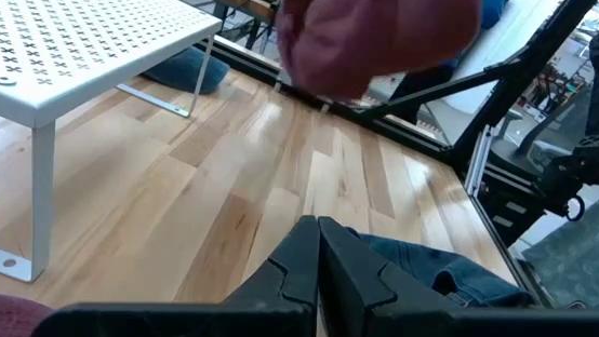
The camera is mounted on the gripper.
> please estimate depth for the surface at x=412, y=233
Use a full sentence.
The estimated depth of the surface at x=412, y=233 from the camera is 48.6 cm.
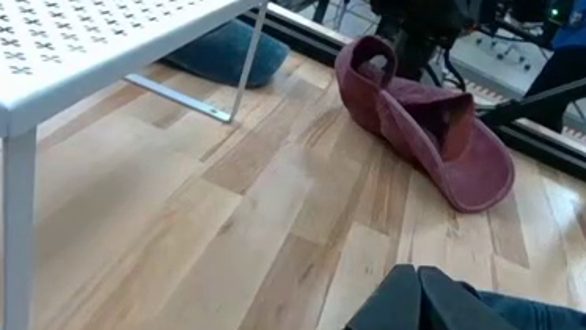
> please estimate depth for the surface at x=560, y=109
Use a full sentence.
The estimated depth of the surface at x=560, y=109 from the camera is 68.9 cm.
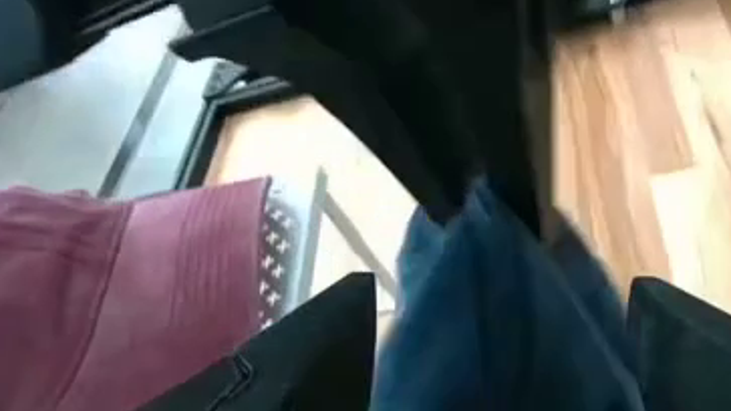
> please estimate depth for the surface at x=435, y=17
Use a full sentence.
The estimated depth of the surface at x=435, y=17 from the camera is 11.1 cm.
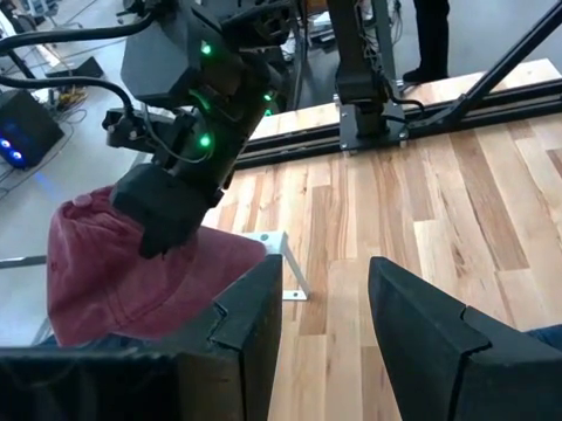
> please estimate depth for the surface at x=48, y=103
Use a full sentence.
The estimated depth of the surface at x=48, y=103 from the camera is 359.0 cm.
